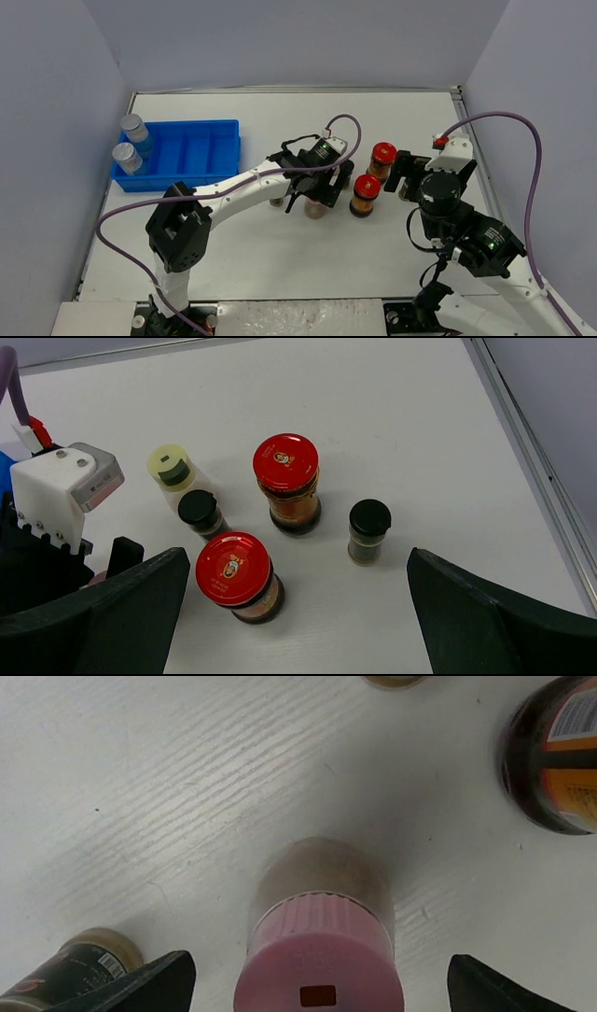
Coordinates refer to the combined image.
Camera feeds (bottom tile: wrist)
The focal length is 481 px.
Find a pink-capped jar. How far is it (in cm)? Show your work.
Location: (319, 992)
Edge pixels: (247, 960), (392, 960)
Apparent size = 392 - 247 = 145 px
Actual size ~ 3.8 cm
Distance = focal length * actual size / apparent size = 481 * 3.8 / 145 = 12.6 cm
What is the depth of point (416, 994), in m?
0.24
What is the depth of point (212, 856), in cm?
22.2
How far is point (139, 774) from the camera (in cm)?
21.1
